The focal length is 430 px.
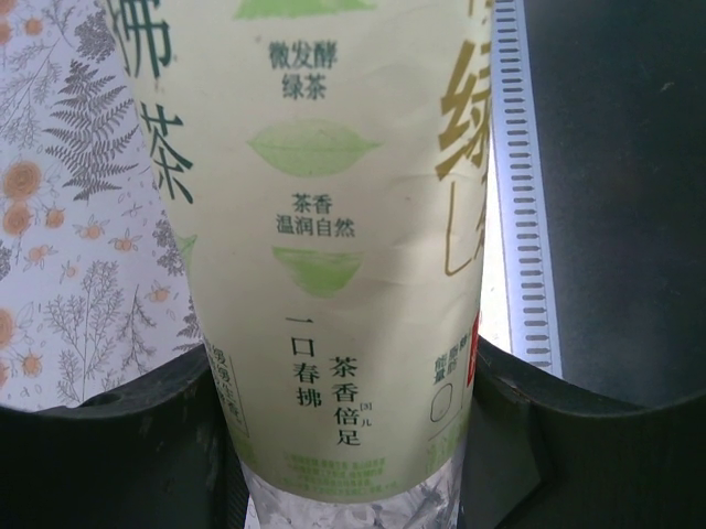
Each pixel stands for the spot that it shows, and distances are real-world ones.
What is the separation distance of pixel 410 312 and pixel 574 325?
1.160 ft

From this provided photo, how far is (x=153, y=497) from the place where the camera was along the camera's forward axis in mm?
65

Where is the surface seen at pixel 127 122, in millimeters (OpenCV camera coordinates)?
(-223, -144, 431)

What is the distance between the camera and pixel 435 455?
8.8 centimetres

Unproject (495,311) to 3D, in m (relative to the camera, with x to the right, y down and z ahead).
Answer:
(0.127, 0.040, 0.373)

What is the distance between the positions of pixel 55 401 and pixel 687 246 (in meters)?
0.574

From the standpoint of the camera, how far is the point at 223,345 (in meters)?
0.075

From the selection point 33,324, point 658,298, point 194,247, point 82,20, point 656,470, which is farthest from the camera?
point 82,20

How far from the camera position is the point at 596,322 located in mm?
365

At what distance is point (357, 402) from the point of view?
0.235ft

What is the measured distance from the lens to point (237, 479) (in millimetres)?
103

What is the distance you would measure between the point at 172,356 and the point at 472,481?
13.40 inches

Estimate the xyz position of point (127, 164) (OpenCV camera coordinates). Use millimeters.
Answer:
(-218, -99, 422)

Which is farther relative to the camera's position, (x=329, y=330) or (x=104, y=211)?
(x=104, y=211)

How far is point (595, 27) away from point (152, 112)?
1.623 ft

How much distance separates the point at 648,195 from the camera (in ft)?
1.254

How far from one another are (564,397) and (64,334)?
1.438 ft

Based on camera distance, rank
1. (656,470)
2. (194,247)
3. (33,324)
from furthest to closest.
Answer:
1. (33,324)
2. (194,247)
3. (656,470)

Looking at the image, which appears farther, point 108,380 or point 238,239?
point 108,380

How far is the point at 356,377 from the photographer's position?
0.228ft

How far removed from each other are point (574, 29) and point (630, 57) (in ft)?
0.195

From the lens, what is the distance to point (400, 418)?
0.250ft

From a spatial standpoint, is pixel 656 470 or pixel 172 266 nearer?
pixel 656 470
